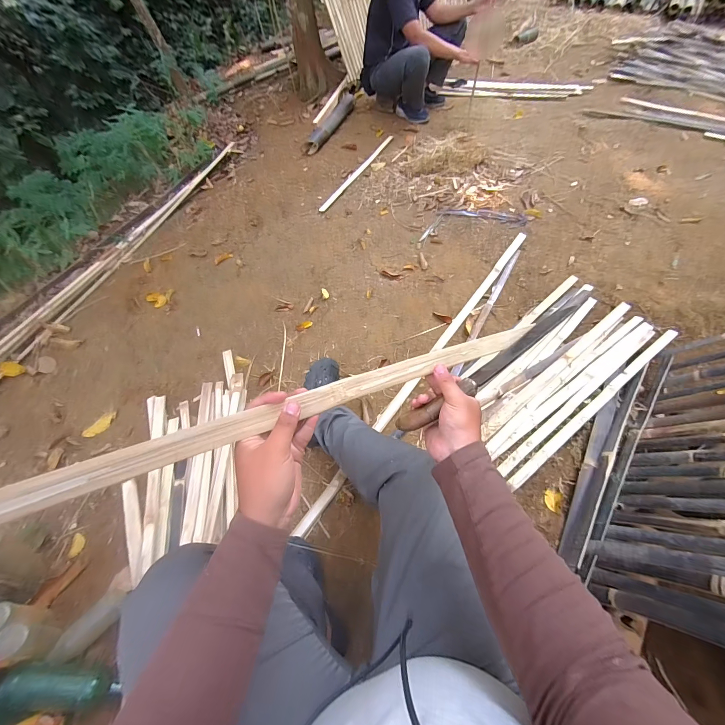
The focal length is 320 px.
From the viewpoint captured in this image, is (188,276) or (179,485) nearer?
(179,485)

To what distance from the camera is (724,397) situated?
0.870m

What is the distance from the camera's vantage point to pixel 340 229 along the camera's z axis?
1.607 meters

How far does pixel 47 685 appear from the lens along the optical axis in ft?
2.228

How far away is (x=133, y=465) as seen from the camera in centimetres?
32.4

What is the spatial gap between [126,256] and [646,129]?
9.912 feet

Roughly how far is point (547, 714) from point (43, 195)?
9.074 ft

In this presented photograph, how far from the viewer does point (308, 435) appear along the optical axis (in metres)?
0.401

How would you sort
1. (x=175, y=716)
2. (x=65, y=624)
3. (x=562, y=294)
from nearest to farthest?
(x=175, y=716) < (x=65, y=624) < (x=562, y=294)

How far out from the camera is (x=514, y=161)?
71.15 inches

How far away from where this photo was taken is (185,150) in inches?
83.18

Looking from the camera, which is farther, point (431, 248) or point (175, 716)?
point (431, 248)

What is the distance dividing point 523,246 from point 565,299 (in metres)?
0.312

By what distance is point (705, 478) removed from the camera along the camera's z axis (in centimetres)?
73.5

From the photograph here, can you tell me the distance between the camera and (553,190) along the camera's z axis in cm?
169.8

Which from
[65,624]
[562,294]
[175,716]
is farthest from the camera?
[562,294]

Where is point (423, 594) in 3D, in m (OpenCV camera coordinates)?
(0.092, 0.351, 0.489)

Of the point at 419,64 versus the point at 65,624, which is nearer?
the point at 65,624

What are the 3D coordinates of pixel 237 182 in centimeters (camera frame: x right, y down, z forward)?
(-73.3, -105.7, 190.0)

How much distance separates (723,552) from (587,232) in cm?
137.1

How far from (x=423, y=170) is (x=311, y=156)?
706 mm

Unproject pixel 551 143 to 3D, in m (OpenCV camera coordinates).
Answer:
(1.113, -1.292, 1.912)

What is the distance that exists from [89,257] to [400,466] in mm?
1870
